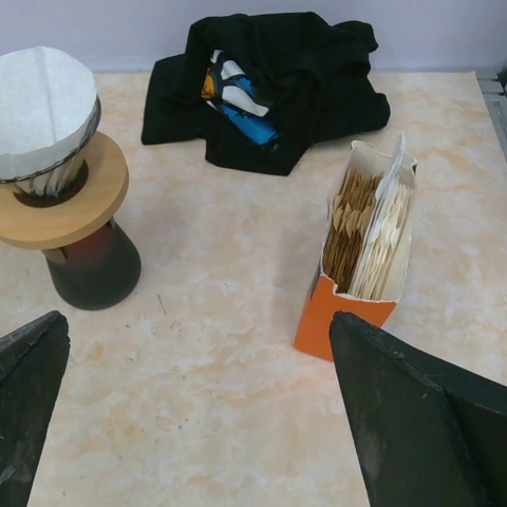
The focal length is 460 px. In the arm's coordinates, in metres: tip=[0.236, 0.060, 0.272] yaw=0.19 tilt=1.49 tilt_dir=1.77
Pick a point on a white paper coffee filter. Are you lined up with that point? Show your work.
White paper coffee filter: at (16, 110)
Going straight down, the gripper lands at: (231, 476)
Offset right in the picture ≈ -0.147 m
Offset up in the picture ≈ 0.212 m
Picture right, in the arm's axes = (cos(yaw), sin(yaw)) = (cos(0.19), sin(0.19)) = (0.982, 0.189)
Picture up, in the arm's axes = (-sin(yaw), cos(yaw)) = (-0.189, 0.982)
Move = offset right × picture right + offset up × picture up = -0.147 × (0.982, 0.189) + 0.212 × (-0.189, 0.982) = (-0.184, 0.180) m
Target = tip + move = (0.236, 0.060) + (-0.184, 0.180) = (0.052, 0.240) m
Length of the move = √((-0.184)² + 0.180²) = 0.257 m
Lined up (within 0.02 m)? 0.257 ≥ 0.02, so no
